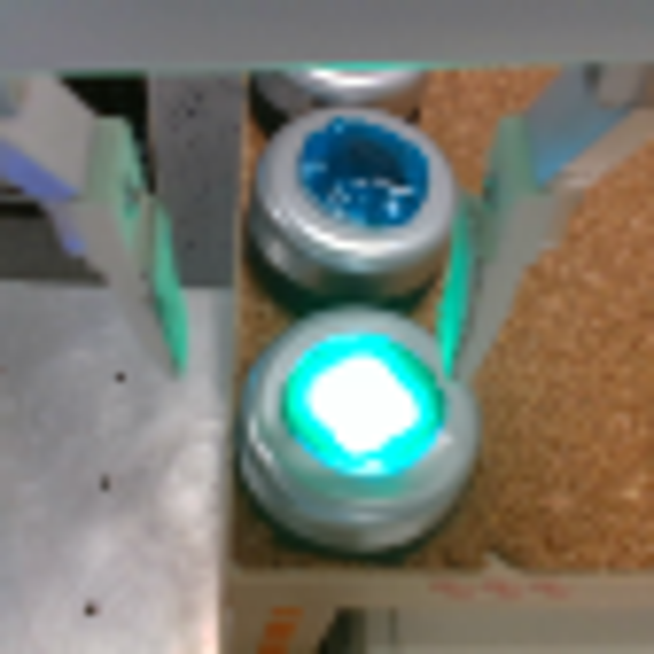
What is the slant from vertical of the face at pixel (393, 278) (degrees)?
11
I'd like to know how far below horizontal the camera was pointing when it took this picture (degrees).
58
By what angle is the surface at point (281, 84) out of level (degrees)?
80
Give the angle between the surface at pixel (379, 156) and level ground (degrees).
14
